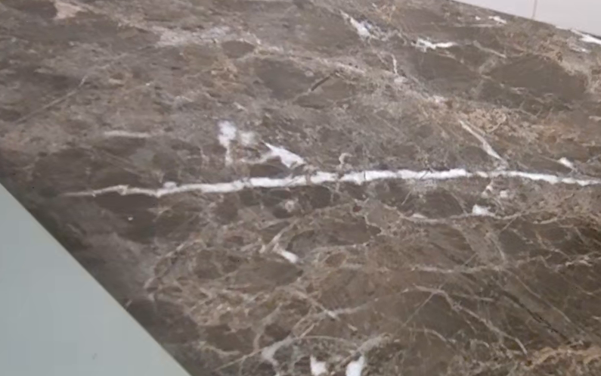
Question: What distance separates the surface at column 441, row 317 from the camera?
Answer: roughly 19.6 centimeters

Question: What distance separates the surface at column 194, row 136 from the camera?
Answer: roughly 26.1 centimeters

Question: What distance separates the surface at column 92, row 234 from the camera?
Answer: roughly 22.1 centimeters

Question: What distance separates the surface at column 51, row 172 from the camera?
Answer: roughly 24.2 centimeters

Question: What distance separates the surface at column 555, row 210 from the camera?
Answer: roughly 23.9 centimeters

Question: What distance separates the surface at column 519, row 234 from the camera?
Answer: roughly 22.8 centimeters

